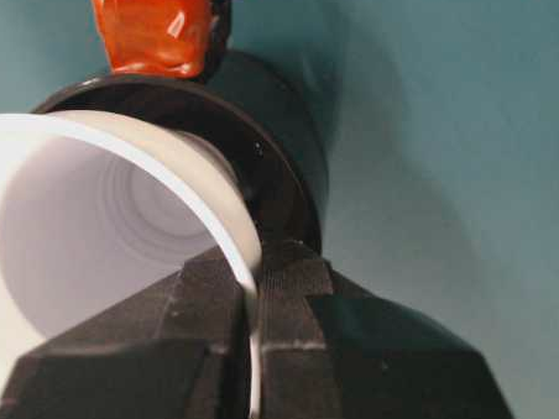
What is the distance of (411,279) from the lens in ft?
0.754

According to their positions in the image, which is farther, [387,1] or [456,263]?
[456,263]

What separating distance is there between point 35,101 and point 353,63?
90 mm

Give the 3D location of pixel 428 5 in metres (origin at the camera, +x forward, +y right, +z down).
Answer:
(0.204, 0.039, -0.053)

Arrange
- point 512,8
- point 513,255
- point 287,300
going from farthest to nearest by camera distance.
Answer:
point 513,255
point 512,8
point 287,300

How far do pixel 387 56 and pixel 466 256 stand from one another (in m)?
0.063

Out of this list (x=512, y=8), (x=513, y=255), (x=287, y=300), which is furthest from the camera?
(x=513, y=255)

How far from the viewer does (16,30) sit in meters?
0.216

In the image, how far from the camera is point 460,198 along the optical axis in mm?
220

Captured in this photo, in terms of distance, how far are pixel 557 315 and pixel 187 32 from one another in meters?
0.145

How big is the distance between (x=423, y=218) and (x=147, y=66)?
103 millimetres

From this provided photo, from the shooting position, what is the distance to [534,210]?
0.719 ft

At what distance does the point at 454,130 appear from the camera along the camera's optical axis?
0.703 feet

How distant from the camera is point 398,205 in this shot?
22.3 centimetres

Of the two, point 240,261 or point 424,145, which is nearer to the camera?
point 240,261

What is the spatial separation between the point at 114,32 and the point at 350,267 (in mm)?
110

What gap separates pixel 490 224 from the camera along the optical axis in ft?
0.729

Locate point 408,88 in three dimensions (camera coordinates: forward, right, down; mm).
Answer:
(212, 35, -33)

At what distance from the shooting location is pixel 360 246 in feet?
0.749

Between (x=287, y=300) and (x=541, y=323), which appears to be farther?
(x=541, y=323)

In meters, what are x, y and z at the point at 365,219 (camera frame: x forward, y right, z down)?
(0.225, 0.025, 0.003)

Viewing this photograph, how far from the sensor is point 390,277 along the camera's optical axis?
23.0cm
